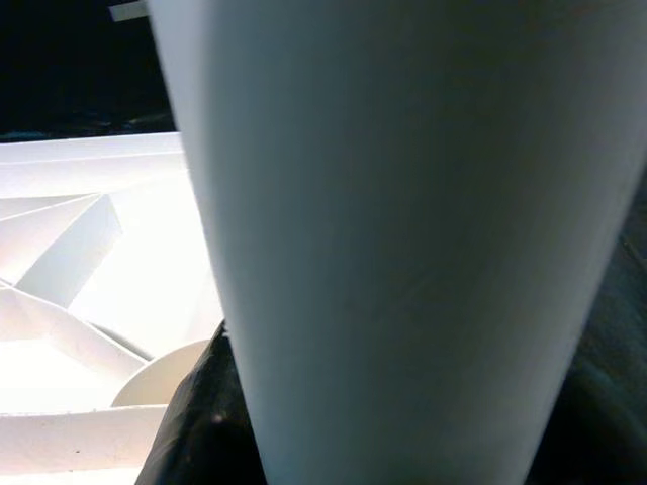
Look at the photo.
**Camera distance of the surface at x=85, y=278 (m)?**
0.254 m

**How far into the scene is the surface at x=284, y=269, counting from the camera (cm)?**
5.1 cm

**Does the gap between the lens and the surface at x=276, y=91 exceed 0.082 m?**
No

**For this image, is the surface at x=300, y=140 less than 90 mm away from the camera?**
Yes

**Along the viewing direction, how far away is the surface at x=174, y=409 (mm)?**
62 mm

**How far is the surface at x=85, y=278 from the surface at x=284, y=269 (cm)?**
24.9 cm

